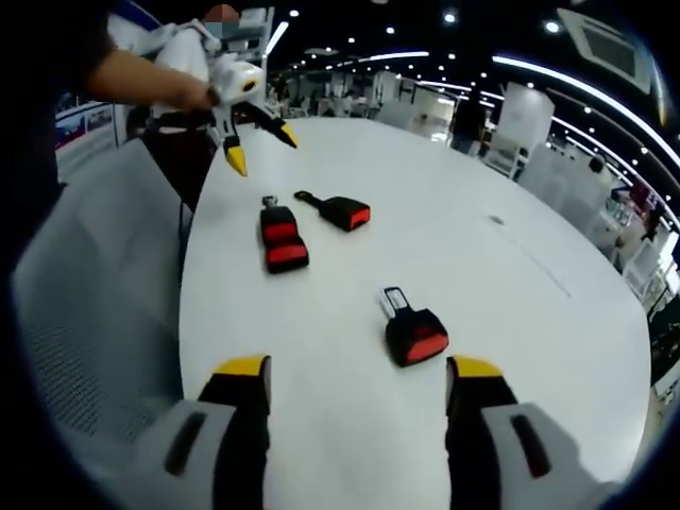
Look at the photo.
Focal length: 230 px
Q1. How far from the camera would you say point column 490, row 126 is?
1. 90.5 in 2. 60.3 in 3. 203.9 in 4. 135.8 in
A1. 4

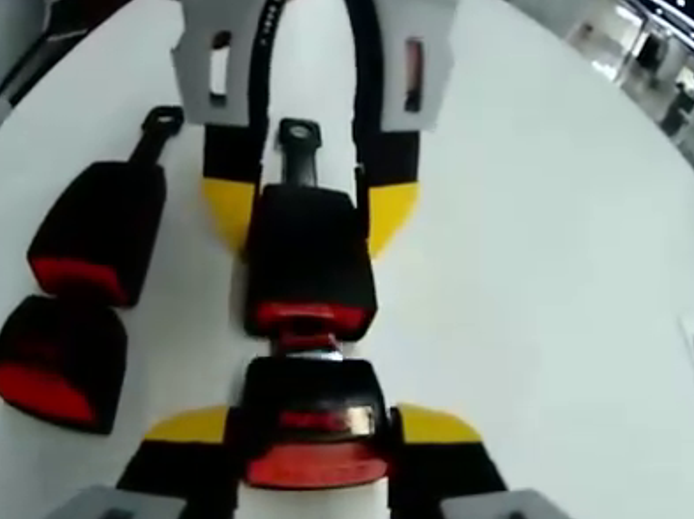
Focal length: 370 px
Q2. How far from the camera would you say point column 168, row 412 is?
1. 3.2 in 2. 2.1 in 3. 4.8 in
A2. 3

